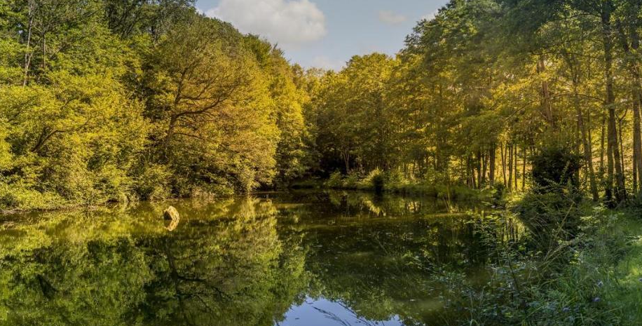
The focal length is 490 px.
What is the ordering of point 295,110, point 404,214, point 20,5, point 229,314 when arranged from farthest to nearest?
point 295,110 → point 20,5 → point 404,214 → point 229,314

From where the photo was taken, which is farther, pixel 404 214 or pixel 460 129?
pixel 460 129

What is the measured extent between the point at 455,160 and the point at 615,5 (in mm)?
19950

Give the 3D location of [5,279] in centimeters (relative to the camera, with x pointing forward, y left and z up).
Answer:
(1041, 687, -253)

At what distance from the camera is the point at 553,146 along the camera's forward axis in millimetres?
17207

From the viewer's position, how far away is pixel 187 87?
32112 mm

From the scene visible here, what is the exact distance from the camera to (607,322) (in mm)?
5564

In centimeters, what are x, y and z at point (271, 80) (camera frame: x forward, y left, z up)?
(4426, 451, 744)

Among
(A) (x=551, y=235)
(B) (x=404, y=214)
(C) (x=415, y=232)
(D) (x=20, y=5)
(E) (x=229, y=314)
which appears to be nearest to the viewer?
(A) (x=551, y=235)

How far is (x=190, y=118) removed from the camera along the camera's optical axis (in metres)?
32.4

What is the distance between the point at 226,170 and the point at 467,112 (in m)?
17.2

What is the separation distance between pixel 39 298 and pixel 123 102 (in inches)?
811

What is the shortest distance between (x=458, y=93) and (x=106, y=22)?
22427mm

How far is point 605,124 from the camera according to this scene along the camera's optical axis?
82.2 feet

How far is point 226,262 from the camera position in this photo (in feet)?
41.2

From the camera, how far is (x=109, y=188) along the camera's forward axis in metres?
26.9

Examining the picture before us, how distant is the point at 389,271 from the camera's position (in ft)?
35.9

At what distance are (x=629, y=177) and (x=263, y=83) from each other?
25468mm

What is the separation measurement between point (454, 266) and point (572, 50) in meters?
11.8

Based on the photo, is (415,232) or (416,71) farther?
(416,71)

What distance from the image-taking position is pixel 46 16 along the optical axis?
26728mm

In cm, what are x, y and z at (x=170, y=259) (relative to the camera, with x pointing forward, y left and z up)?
(1280, 397, -255)

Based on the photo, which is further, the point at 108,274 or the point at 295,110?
the point at 295,110
